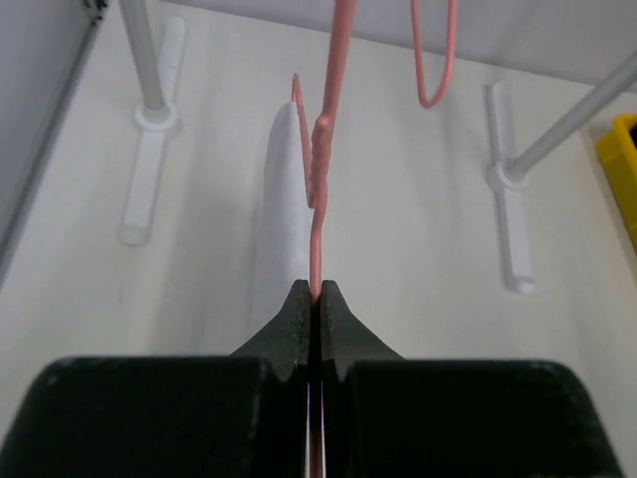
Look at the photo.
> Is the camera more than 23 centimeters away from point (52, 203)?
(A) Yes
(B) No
(A)
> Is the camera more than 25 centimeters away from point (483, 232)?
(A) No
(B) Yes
(B)
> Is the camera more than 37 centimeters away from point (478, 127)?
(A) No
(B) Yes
(B)
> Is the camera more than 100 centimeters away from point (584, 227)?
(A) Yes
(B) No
(B)
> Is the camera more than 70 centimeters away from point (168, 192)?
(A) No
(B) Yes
(A)
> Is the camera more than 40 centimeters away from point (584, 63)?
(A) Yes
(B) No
(A)
